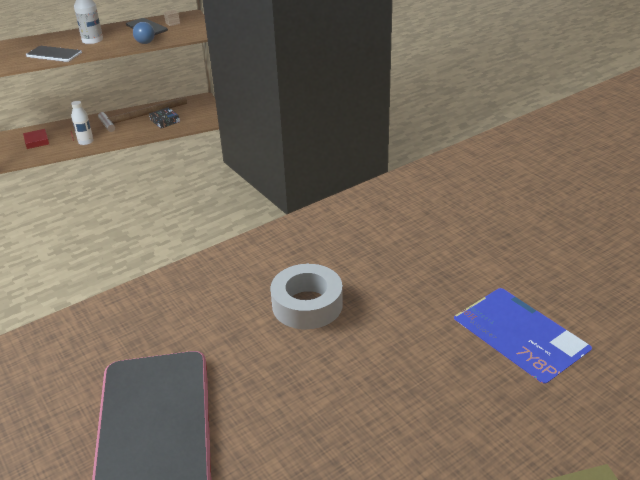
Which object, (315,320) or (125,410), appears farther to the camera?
(315,320)

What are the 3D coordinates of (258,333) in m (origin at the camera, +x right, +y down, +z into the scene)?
(-0.046, 0.070, 0.545)

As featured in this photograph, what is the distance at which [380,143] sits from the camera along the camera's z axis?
214.4 centimetres

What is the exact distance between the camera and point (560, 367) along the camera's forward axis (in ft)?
1.663

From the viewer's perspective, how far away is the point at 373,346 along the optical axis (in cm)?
53.0

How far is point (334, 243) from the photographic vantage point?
630 mm

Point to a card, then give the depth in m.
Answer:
(523, 335), 0.533 m

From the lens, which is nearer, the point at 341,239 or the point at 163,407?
the point at 163,407

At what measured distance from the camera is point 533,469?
1.454 ft

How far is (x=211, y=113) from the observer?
8.452ft

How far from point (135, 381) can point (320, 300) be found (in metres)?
0.143

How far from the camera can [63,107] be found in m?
2.669

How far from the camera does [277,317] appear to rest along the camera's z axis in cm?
55.5

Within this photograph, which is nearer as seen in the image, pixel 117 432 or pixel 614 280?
pixel 117 432

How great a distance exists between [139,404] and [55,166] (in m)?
2.016

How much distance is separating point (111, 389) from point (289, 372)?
0.121 metres

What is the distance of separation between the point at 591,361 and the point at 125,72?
8.794ft

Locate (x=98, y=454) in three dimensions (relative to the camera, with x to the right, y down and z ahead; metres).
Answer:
(-0.137, 0.133, 0.453)
